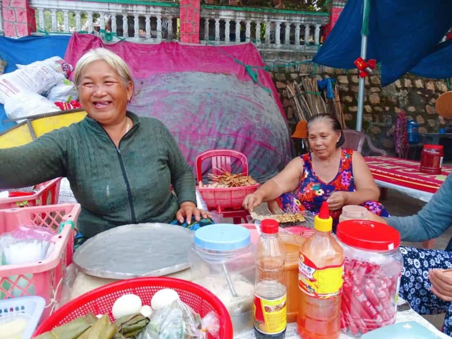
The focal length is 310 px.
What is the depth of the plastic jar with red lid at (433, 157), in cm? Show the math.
Opposite edges: (431, 144), (431, 174)
Actual size ≈ 30.3 cm
Apparent size = 174 − 144 = 30 px
Distance = focal length × actual size / apparent size = 310 × 30.3 / 30 = 313.1 cm
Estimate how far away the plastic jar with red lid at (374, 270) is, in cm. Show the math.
Opposite edges: (354, 219), (360, 336)
Actual size ≈ 30.8 cm
Apparent size = √((360 − 354)² + (336 − 219)²) = 117 px
Distance = focal length × actual size / apparent size = 310 × 30.8 / 117 = 81.6 cm
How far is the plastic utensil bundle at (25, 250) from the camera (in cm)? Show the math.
Opposite edges: (0, 251), (51, 245)
Actual size ≈ 14.3 cm
Apparent size = √((51 − 0)² + (251 − 245)²) = 51 px
Distance = focal length × actual size / apparent size = 310 × 14.3 / 51 = 86.9 cm
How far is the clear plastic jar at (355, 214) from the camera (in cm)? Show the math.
Opposite edges: (339, 215), (367, 212)
Actual size ≈ 11.5 cm
Apparent size = √((367 − 339)² + (215 − 212)²) = 28 px
Distance = focal length × actual size / apparent size = 310 × 11.5 / 28 = 127.3 cm
